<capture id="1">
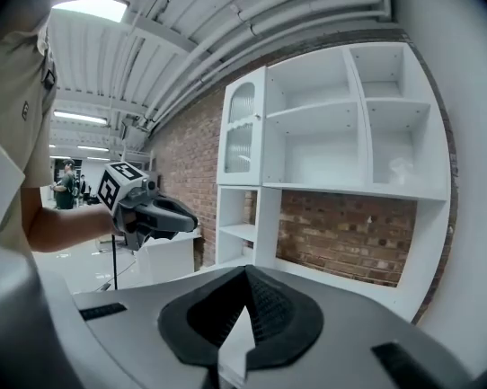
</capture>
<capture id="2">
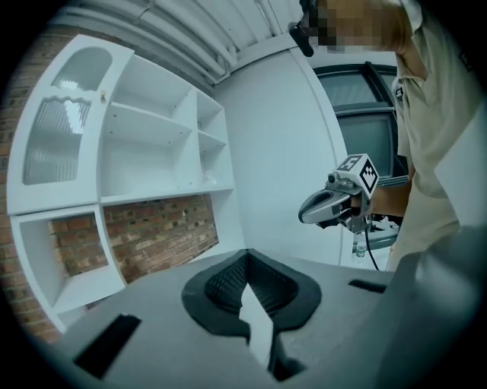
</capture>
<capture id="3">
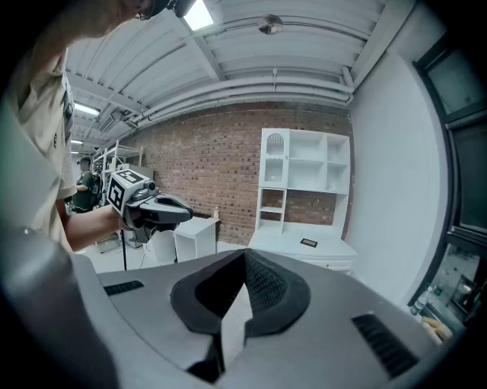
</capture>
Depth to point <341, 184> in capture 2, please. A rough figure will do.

201 mm

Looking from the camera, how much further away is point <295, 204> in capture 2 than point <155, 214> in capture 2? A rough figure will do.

315 mm

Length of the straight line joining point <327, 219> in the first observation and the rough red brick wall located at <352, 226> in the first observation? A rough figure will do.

144 mm

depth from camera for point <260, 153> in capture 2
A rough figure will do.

1007 mm

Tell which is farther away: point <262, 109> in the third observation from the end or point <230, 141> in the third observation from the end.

point <230, 141> in the third observation from the end

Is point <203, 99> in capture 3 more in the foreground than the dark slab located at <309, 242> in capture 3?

no

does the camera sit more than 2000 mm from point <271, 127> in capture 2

no

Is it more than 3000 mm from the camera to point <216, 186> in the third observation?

no

